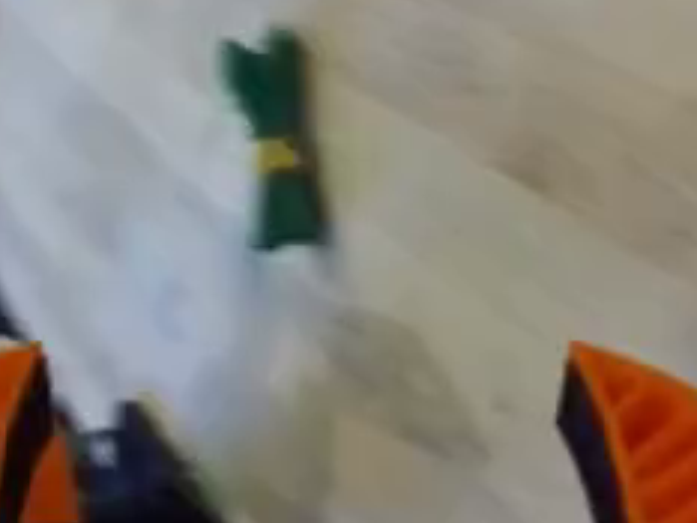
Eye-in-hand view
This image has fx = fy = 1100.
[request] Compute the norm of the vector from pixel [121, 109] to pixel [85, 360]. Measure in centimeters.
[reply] 17.6
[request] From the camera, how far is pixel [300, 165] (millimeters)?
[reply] 469
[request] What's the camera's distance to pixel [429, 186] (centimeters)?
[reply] 40.9
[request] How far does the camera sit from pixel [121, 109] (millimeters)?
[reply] 653
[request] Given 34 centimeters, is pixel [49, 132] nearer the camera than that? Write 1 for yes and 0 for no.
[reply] 0
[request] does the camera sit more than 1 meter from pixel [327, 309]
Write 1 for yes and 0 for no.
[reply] 0
